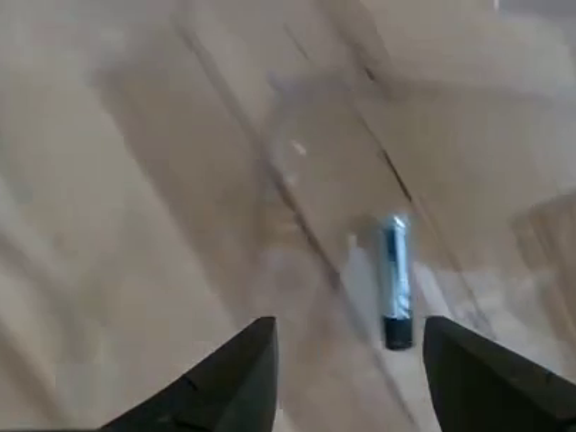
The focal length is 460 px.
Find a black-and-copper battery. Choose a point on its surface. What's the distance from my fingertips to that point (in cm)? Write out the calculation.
Where the fingertips would meet: at (359, 335), depth ~ 10.9 cm
Black-and-copper battery: at (396, 225), depth ~ 15.0 cm
Forward = object depth - fingertip depth = 15.0 - 10.9 = 4.1 cm
Right of the fingertips ~ 1.6 cm
Down from the fingertips ~ -2.9 cm
Distance = sqrt(forward**2 + right**2 + down**2) = sqrt(4.1**2 + 1.6**2 + (-2.9)**2) = 5.3 cm
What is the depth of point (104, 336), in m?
0.18
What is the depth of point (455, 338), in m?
0.09
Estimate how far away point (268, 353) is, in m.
0.09
